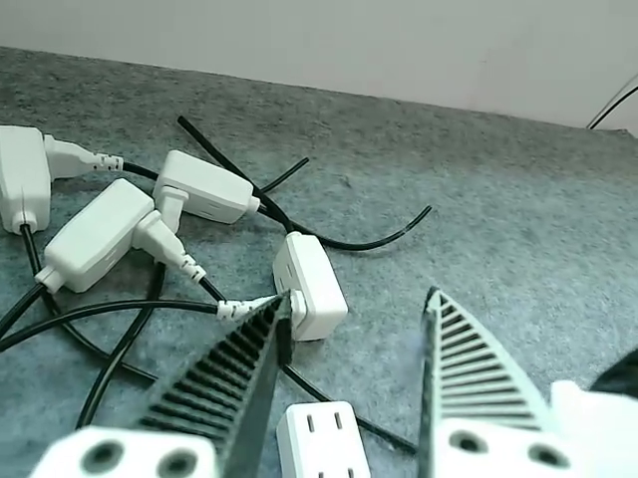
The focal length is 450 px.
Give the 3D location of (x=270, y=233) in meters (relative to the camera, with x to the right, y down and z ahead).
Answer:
(-0.037, -0.007, 0.342)

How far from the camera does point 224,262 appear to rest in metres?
0.310

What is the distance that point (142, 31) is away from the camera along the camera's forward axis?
425 millimetres

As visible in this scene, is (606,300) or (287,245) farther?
(606,300)

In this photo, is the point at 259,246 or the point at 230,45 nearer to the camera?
the point at 259,246

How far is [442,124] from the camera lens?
1.909ft

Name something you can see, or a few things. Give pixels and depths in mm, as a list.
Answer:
- white outlet socket (319, 442): 212 mm

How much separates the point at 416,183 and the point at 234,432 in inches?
15.83

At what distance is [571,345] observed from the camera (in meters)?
0.351

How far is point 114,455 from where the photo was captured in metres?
0.070

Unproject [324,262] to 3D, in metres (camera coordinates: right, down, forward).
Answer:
(0.003, 0.013, 0.291)

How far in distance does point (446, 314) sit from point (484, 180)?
420 mm

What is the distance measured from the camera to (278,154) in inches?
16.53

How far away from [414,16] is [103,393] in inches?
18.15

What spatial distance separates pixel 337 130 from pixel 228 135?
0.128 meters

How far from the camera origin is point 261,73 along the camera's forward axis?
49.1cm

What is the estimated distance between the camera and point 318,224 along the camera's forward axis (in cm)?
36.8

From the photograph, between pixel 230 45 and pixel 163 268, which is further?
pixel 230 45
